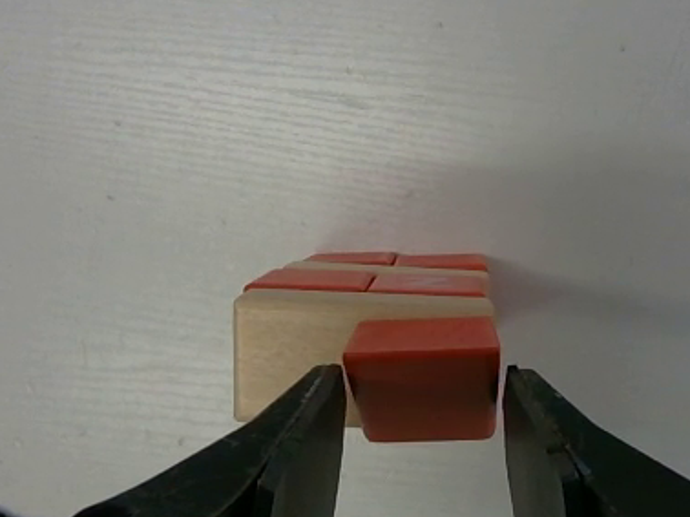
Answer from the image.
Q1. Is the wood block tower at (x=285, y=342) less than 0.79 in from where the fingers end? Answer yes or no.
A1. no

Q2. How far apart are the jaw tips and the red cube at (x=422, y=362)?
A2. ~0.5 in

